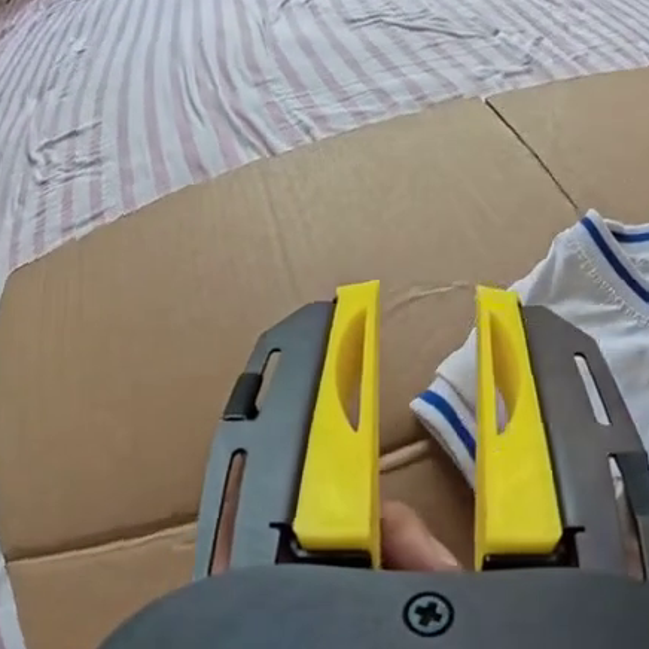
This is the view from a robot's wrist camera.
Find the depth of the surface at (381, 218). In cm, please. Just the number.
35.0
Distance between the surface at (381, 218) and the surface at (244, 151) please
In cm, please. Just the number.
21.5
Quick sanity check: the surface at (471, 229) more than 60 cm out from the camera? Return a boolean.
False
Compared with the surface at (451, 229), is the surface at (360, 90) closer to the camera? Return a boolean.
False
